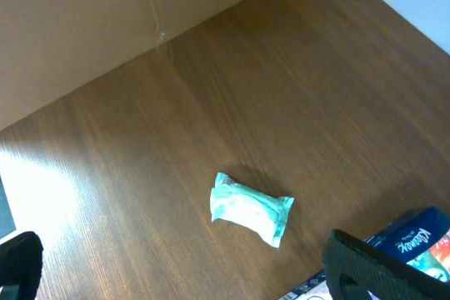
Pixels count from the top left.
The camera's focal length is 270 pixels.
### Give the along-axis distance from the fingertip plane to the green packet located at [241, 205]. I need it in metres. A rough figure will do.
0.24 m or so.

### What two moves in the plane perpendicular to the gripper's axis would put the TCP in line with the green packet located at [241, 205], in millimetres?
Shift 69 mm right and 169 mm down.

